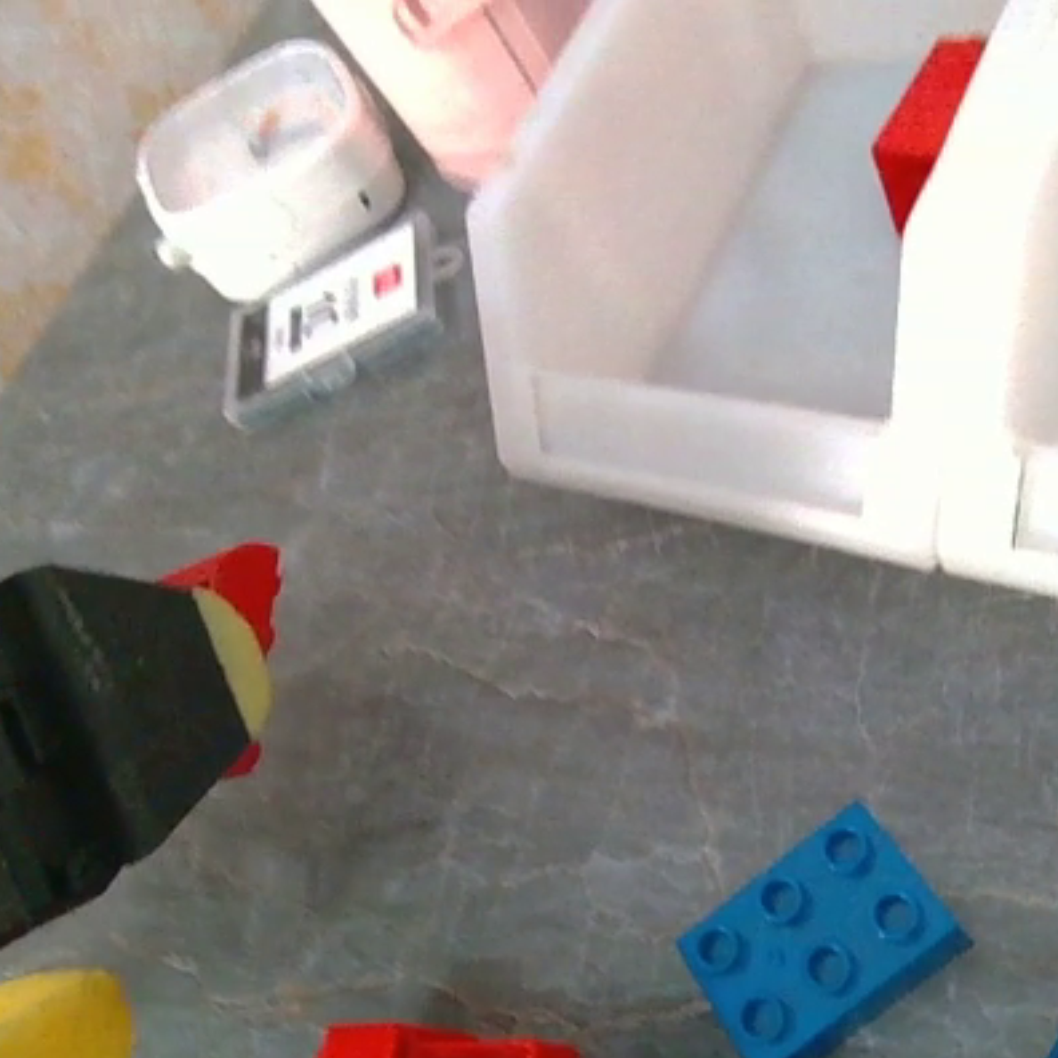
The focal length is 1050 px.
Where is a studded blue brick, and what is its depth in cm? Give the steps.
Position in the image: (837, 931)
Opposite edges: (721, 1019), (915, 872)
Size in the image = sqrt((915 - 721)^2 + (1019 - 872)^2) = 243 px
Physical size ≈ 4.7 cm
Distance from the camera = focal length * physical size / size in the image = 1050 * 4.7 / 243 = 20.3 cm
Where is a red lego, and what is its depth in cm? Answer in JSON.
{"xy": [915, 137], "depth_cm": 25.3}
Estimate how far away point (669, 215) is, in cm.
27.7
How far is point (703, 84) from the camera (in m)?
0.278
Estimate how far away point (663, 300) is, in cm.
28.6
